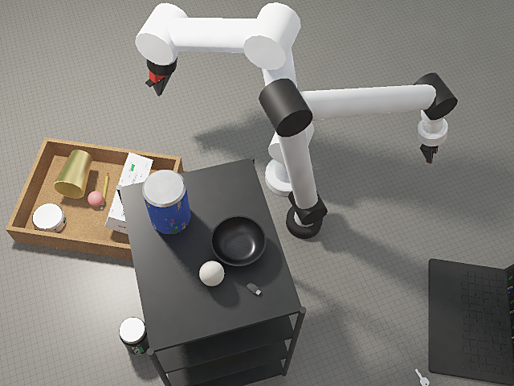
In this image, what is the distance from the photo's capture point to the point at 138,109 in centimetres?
177.4

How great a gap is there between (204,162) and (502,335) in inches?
36.82

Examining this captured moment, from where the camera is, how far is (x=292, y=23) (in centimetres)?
118.7

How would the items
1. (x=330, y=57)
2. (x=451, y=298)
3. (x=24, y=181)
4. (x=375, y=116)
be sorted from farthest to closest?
(x=330, y=57), (x=375, y=116), (x=24, y=181), (x=451, y=298)

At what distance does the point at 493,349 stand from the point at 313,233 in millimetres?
535

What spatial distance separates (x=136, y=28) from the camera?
1.952 metres

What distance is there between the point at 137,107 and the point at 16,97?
387 mm

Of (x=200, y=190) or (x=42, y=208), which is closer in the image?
(x=200, y=190)

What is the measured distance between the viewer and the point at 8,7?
198.8cm

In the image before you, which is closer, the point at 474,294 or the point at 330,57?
the point at 474,294

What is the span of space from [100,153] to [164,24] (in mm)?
512

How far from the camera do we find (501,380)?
1368 millimetres

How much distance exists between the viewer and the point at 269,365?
1.374m

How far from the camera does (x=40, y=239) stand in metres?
1.490

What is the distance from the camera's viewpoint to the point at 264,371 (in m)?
1.367

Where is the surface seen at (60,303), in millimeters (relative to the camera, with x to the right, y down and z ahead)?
(-506, 284, 1451)

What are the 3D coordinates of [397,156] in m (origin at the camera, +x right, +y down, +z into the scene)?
(0.425, -0.111, 1.709)
